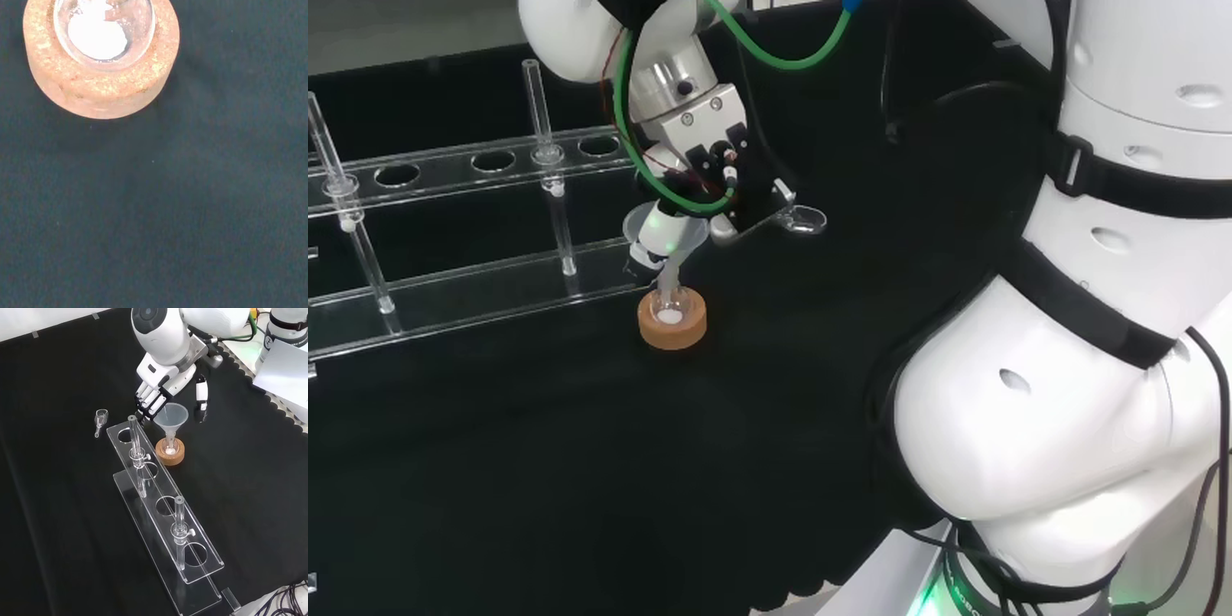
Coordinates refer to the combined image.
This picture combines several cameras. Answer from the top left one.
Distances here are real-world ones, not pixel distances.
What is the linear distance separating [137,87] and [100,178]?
5.1 centimetres

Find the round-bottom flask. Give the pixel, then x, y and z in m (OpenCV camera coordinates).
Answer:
(106, 19), at (-0.022, -0.064, 0.224)

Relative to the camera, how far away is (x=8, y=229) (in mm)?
230

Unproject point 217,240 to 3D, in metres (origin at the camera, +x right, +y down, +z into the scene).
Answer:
(0.033, 0.045, 0.247)

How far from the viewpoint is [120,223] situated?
0.790ft

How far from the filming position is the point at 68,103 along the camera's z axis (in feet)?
0.80

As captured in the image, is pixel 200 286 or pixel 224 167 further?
pixel 224 167

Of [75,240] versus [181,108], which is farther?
[181,108]

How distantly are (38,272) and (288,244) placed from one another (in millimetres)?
129

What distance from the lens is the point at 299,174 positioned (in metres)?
0.27

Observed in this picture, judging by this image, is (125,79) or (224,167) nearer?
(125,79)

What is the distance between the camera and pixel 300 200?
0.26 metres

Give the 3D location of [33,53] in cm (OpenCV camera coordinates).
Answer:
(-5.8, -4.9, 23.1)

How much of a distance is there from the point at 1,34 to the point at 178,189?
128mm

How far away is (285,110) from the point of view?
28.0 cm

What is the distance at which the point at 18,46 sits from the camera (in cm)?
26.0

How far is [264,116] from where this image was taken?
27.6cm

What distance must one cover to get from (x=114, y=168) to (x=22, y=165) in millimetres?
46
